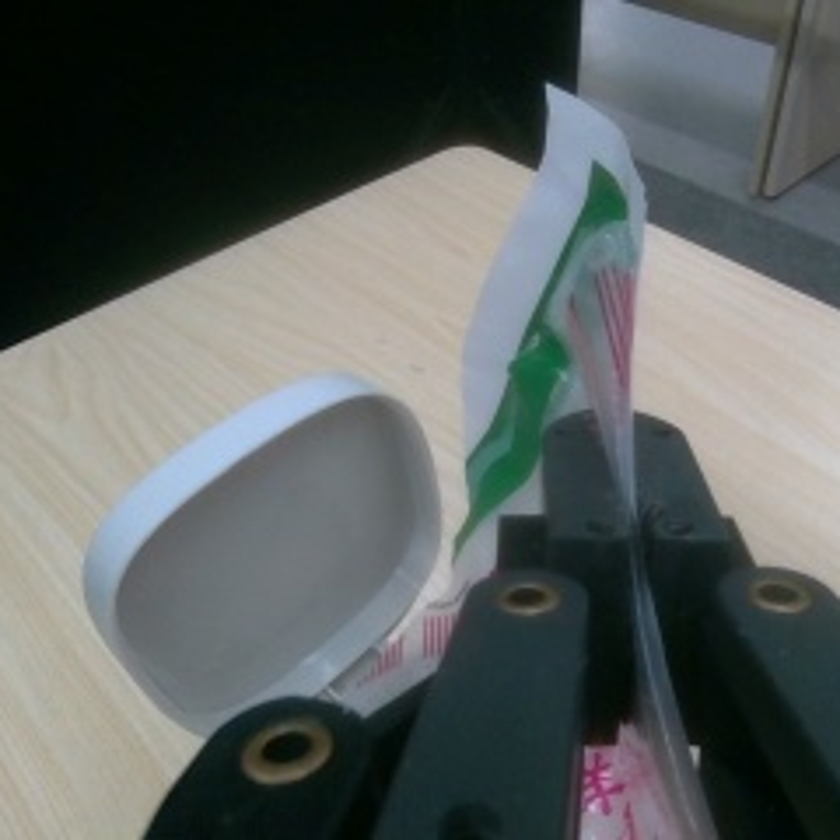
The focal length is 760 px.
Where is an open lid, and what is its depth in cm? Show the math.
Pixel: (264, 533)
Endpoints: (126, 669), (421, 432)
Size in pixels = √((421 - 126)² + (669 - 432)²) = 378 px
Physical size ≈ 7.4 cm
Distance from the camera = focal length × physical size / size in pixels = 760 × 7.4 / 378 = 14.9 cm
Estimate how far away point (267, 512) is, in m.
0.153
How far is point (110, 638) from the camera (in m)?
0.134
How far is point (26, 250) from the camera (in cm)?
65.7
